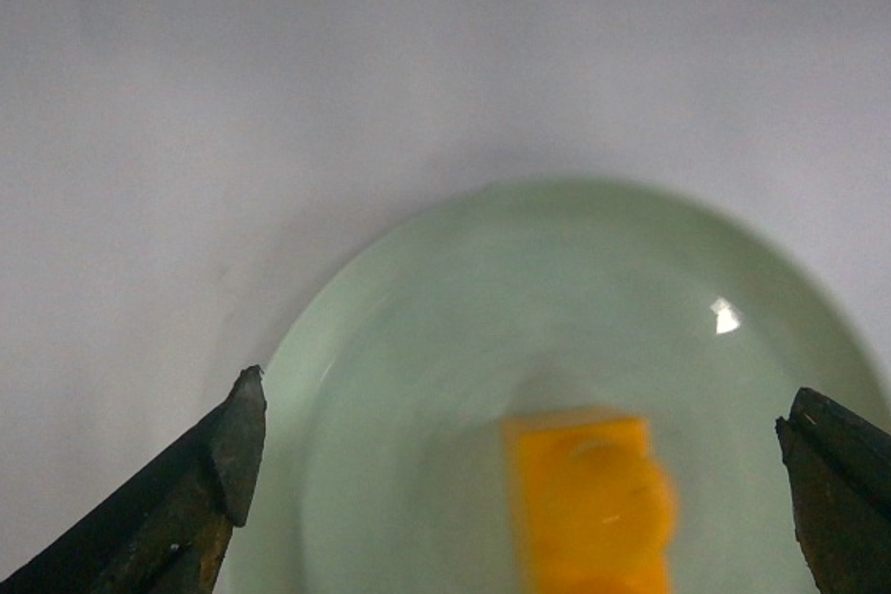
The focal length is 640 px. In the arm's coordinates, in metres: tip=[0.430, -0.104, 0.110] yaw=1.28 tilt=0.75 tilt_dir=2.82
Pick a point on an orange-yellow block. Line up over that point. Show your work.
Orange-yellow block: at (591, 497)
Going straight down, the gripper lands at: (487, 418)
Gap right in the picture ~ 0.021 m
Gap up in the picture ~ -0.018 m
Picture right, in the arm's axes = (cos(yaw), sin(yaw)) = (cos(1.28), sin(1.28)) = (0.287, 0.958)
Picture up, in the arm's axes = (-sin(yaw), cos(yaw)) = (-0.958, 0.287)
Move = gap right * picture right + gap up * picture up = 0.021 * (0.287, 0.958) + (-0.018) * (-0.958, 0.287) = (0.023, 0.015) m
New position = tip + move = (0.430, -0.104) + (0.023, 0.015) = (0.453, -0.089) m
Distance to move = sqrt(0.023**2 + 0.015**2) = 0.027 m
Lined up before the move (within 0.02 m)? 0.027 >= 0.02, so no
